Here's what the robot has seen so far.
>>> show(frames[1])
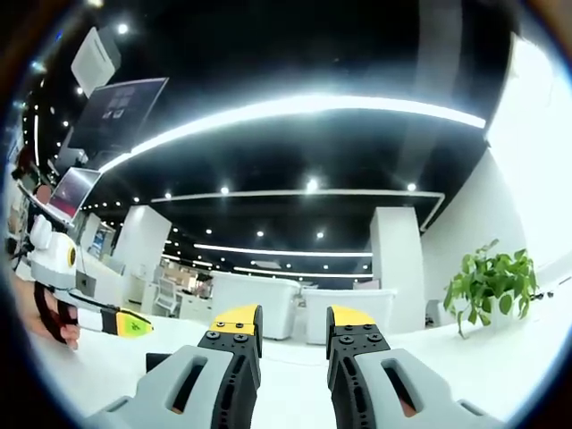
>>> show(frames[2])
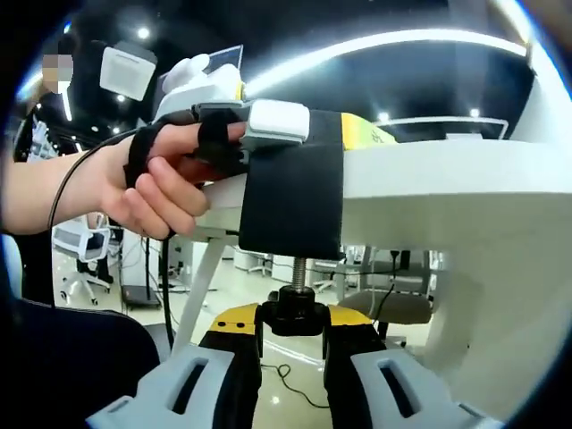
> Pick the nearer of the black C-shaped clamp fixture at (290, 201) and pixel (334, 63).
the black C-shaped clamp fixture at (290, 201)
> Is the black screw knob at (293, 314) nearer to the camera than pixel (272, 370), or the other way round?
the black screw knob at (293, 314)
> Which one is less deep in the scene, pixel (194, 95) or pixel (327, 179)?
pixel (327, 179)
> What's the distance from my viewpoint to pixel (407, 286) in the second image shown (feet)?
about 3.4 ft
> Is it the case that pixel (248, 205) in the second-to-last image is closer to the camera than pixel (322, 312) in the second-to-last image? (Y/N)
N
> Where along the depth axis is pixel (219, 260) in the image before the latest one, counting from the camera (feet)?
about 17.5 ft
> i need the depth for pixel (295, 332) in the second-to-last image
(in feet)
about 2.6 ft
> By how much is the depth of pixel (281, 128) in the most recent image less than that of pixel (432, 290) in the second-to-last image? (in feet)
9.6 ft
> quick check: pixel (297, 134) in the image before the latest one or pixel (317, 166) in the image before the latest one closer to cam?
pixel (297, 134) in the image before the latest one
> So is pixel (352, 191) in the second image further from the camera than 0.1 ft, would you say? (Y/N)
Y
